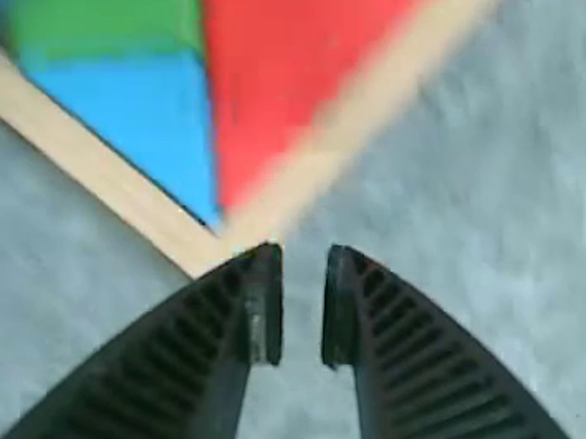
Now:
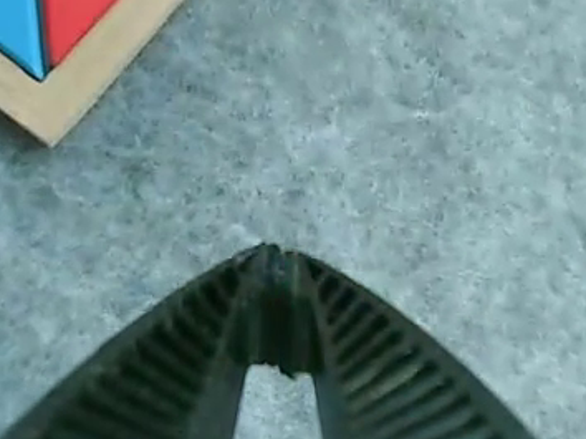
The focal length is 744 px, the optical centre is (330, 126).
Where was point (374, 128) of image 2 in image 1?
[574, 285]
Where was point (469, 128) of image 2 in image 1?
out of view
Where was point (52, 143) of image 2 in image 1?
hidden
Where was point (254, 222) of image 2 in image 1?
hidden
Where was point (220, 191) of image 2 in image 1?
hidden
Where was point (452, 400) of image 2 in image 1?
on the gripper
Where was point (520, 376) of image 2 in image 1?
out of view
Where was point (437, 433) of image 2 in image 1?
on the gripper
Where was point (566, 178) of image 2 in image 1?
out of view
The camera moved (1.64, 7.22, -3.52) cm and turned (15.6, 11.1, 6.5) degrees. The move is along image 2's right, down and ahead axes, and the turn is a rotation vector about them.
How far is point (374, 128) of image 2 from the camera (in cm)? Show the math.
Match in image 1: (574, 285)
Lens distortion: small
Without the rotation = (574, 285) rotated by (-15.6, -11.1, -6.5) degrees = (466, 479)
Shift in y = 479 - 128 = 351 px
Pixels from centre = 479 - 126 = 353 px
Depth = (focal length · move down - pixels from centre · move ahead) / shift = (744 · 7.22 - 353 · (-3.52)) / 351 = (5371.68 - (-1242.56)) / 351 = 6614.24 / 351 = 18.8 cm
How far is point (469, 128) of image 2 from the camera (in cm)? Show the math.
Match in image 1: out of view, so can't triangulate
Depth ≈ 19.5 cm
